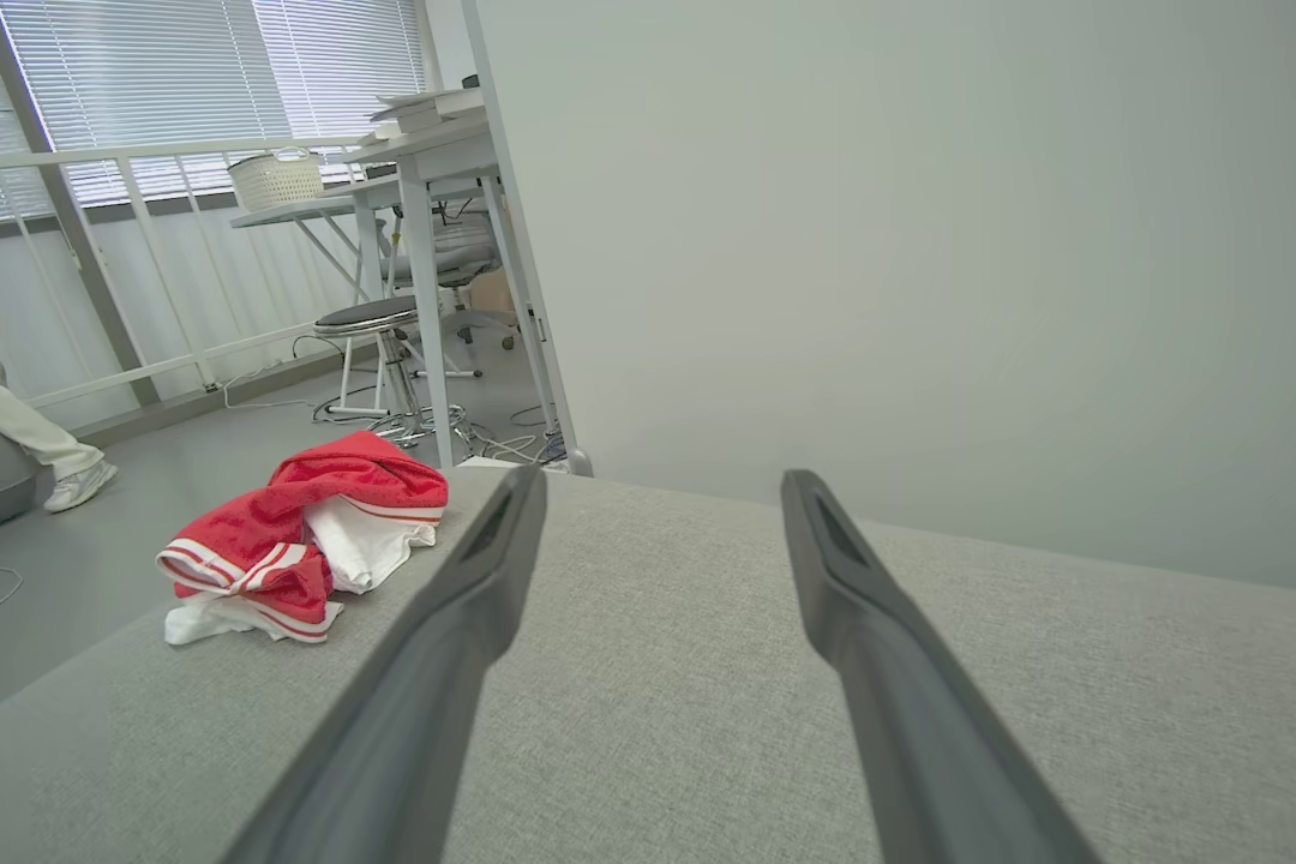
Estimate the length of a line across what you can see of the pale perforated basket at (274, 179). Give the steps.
Actual size ≈ 28.4 cm
Edges: (236, 188), (319, 169)
Size in pixels = sqrt((319 - 236)^2 + (188 - 169)^2) = 85 px
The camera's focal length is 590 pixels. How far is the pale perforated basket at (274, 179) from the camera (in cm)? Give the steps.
Distance from the camera = focal length * actual size / size in pixels = 590 * 28.4 / 85 = 197.1 cm
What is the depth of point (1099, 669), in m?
0.268
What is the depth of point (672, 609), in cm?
35.1
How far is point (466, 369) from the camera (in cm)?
251.9
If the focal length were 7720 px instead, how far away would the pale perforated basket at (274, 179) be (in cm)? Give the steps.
Distance from the camera = focal length * actual size / size in pixels = 7720 * 28.4 / 85 = 2579.4 cm
